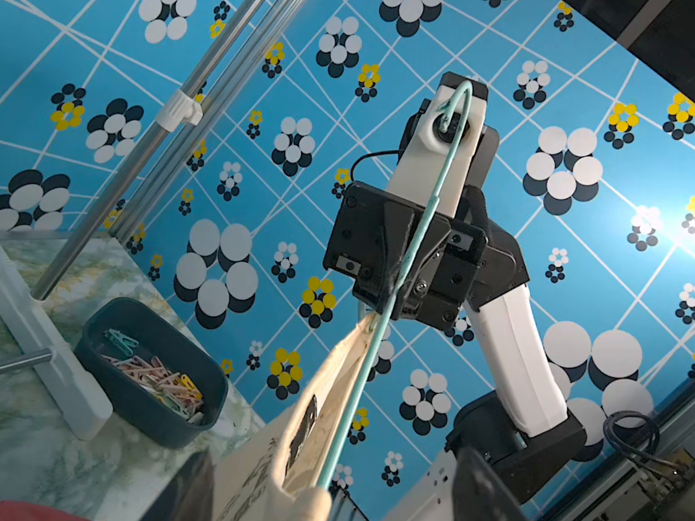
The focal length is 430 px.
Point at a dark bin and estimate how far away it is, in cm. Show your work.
Location: (125, 316)
Edge pixels: (118, 413), (181, 334)
Span in the image = sqrt((181 - 118)**2 + (413 - 334)**2) = 101 px
Real span ~ 17.1 cm
Distance = focal length * real span / span in the image = 430 * 17.1 / 101 = 72.8 cm
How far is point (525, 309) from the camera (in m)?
0.41
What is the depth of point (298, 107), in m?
0.93
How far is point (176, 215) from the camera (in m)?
1.03
